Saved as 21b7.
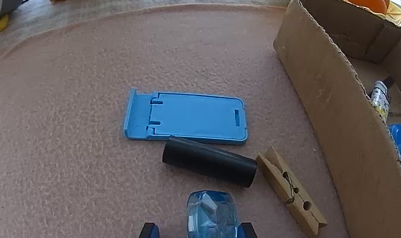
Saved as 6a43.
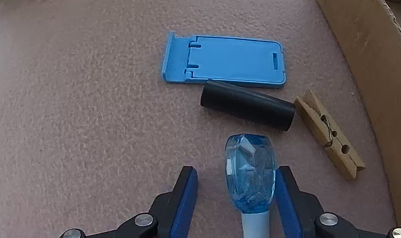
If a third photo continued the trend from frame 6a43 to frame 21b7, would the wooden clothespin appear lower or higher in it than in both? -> lower
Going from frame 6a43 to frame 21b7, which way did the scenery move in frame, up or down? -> down
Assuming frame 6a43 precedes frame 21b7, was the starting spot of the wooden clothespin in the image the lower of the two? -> no
